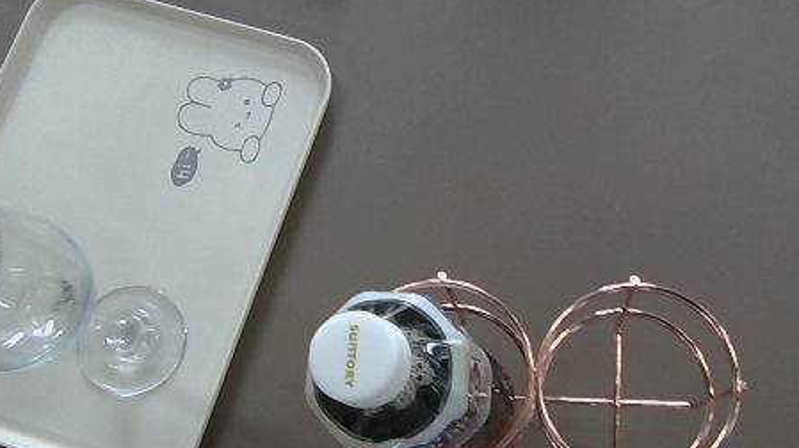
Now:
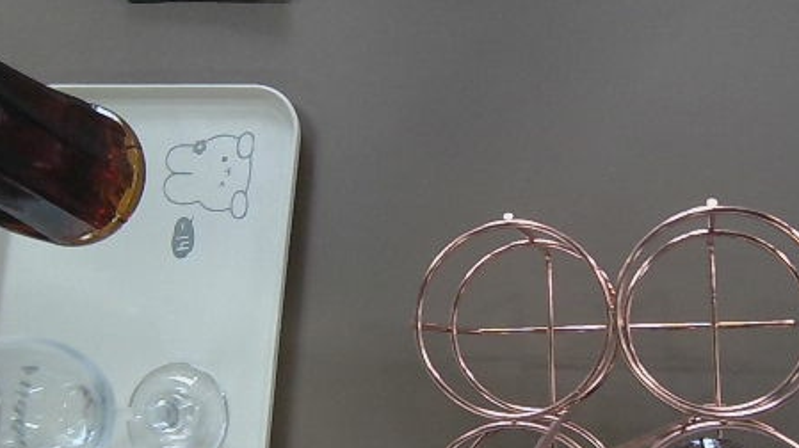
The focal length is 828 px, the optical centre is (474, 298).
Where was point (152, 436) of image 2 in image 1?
[101, 352]
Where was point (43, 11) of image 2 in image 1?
out of view
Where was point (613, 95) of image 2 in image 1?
[633, 141]
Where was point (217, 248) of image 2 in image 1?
[217, 184]
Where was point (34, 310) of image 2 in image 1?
[9, 198]
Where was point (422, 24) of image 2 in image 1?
[471, 28]
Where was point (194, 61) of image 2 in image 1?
[240, 1]
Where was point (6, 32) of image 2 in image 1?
out of view
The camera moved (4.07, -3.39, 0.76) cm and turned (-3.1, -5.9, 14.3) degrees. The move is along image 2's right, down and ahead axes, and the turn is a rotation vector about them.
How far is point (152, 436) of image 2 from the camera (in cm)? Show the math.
Match in image 1: (101, 352)
Lens distortion: small
Corrected for the turn = (101, 352) rotated by (3.1, 5.9, -14.3) degrees = (218, 383)
Shift in x = 218 - 152 = 66 px
Pixels from centre = 218 - 474 = -256 px
Depth = (focal length × move right - pixels from centre × move ahead) / shift = (828 × 4.07 - (-256) × 0.76) / 66 = (3369.96 - (-194.56)) / 66 = 3564.52 / 66 = 54.0 cm
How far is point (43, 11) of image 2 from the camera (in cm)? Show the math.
Match in image 1: out of view, so can't triangulate
Depth by eye ≈ 60.5 cm
